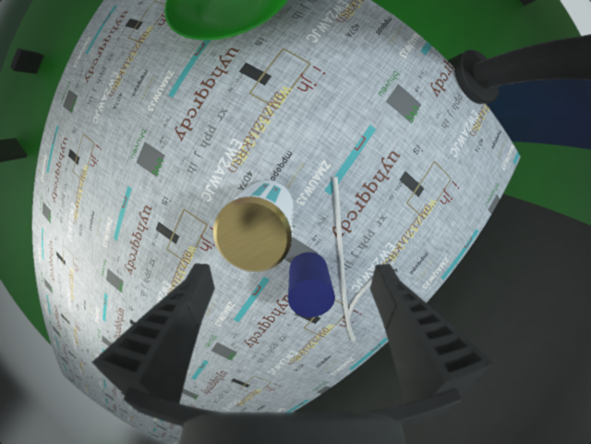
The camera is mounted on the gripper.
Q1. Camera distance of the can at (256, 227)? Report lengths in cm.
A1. 17.7

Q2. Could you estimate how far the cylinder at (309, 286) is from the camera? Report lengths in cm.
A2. 24.8

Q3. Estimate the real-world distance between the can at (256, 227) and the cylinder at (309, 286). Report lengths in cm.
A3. 10.9

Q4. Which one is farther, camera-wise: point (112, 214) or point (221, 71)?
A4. point (112, 214)

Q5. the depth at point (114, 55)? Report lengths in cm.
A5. 22.0

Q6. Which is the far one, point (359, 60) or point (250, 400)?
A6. point (250, 400)

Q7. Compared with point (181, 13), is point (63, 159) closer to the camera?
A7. No.

